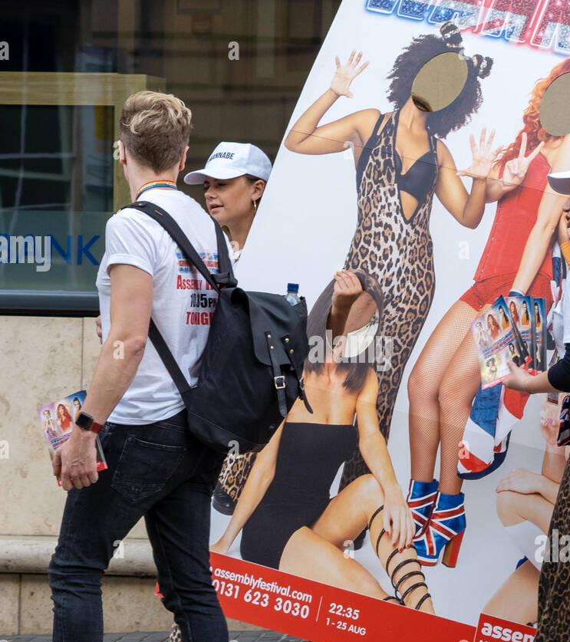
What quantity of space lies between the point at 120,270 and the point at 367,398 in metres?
1.93

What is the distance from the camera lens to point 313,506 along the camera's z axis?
10279mm

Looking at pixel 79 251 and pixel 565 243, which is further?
pixel 79 251

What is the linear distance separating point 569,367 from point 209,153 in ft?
20.5

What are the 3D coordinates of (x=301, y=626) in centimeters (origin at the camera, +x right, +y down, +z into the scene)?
(5, 101, 1019)

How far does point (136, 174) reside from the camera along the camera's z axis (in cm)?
897

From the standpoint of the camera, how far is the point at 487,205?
993 centimetres

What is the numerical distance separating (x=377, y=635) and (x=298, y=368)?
152cm

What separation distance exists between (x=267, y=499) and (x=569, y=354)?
1.66 metres

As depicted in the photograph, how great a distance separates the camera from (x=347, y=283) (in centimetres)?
1007

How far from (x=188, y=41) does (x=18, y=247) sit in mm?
1304

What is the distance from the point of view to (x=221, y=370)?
864 centimetres

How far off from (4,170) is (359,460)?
537cm

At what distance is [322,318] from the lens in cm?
1013

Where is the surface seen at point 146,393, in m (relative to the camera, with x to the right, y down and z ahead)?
(-0.38, 0.20, 8.63)

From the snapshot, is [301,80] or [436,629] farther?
[301,80]

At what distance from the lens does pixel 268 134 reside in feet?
49.2

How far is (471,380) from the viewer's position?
9956mm

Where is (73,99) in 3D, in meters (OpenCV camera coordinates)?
(-1.04, -1.08, 15.20)

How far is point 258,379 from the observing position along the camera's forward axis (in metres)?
8.67

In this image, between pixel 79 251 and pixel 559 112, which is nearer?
pixel 559 112
